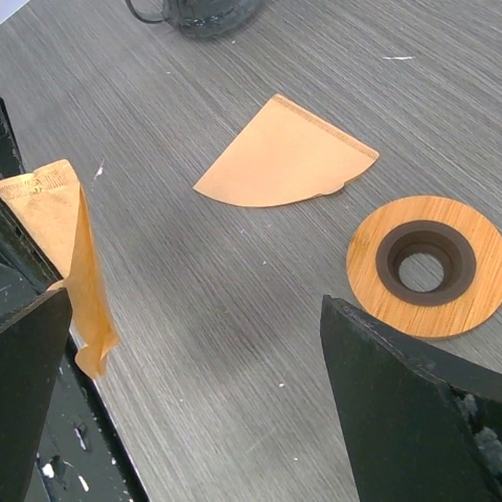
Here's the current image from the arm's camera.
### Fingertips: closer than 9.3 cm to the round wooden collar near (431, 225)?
no

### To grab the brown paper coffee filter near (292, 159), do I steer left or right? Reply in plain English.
The lateral correction needed for the brown paper coffee filter near (292, 159) is to the right.

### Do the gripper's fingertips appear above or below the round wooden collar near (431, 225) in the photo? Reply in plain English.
The gripper's fingertips appear below the round wooden collar near (431, 225) in the photo.

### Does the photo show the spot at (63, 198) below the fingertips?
No.

